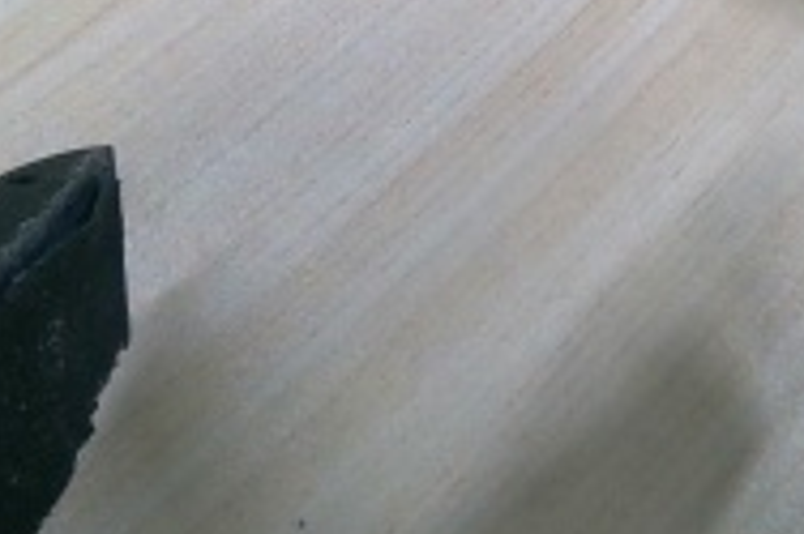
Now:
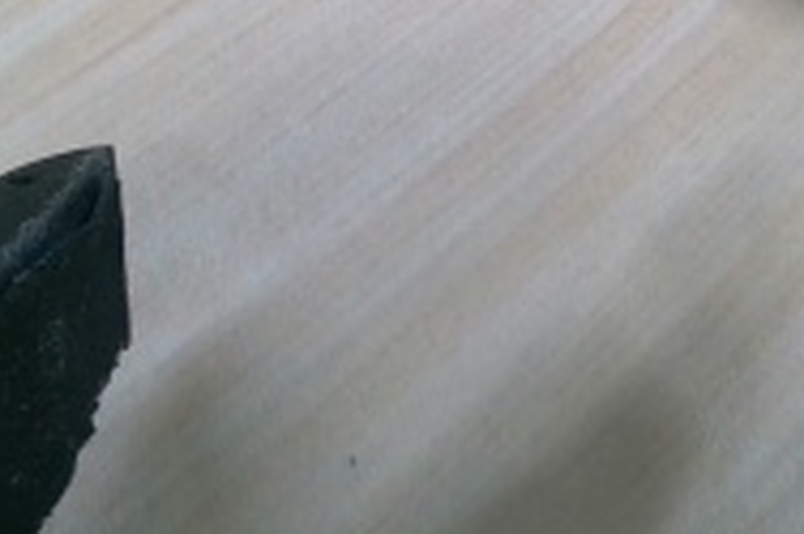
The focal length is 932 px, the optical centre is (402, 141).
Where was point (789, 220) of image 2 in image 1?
[775, 228]
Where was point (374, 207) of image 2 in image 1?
[321, 233]
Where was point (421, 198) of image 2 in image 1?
[373, 221]
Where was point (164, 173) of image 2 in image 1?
hidden
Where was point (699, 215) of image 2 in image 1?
[677, 227]
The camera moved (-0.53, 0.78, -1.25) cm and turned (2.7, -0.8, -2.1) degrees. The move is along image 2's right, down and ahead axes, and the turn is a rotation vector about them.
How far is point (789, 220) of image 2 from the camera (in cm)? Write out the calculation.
Match in image 1: (775, 228)
Lens distortion: small
With the camera's turn undone = (775, 228) rotated by (-2.7, 0.8, 2.1) degrees = (788, 287)
Parallax in y = 287 - 220 = 67 px
Pixels from centre = 287 - 141 = 146 px
Depth = (focal length * move down - pixels from centre * move ahead) / parallax = (932 * 0.78 - 146 * (-1.25)) / 67 = (726.96 - (-182.5)) / 67 = 909.46 / 67 = 13.6 cm
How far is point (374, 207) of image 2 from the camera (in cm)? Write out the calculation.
Match in image 1: (321, 233)
Lens distortion: small
With the camera's turn undone = (321, 233) rotated by (-2.7, 0.8, 2.1) degrees = (330, 275)
Parallax in y = 275 - 207 = 68 px
Pixels from centre = 275 - 141 = 134 px
Depth = (focal length * move down - pixels from centre * move ahead) / parallax = (932 * 0.78 - 134 * (-1.25)) / 68 = (726.96 - (-167.5)) / 68 = 894.46 / 68 = 13.2 cm
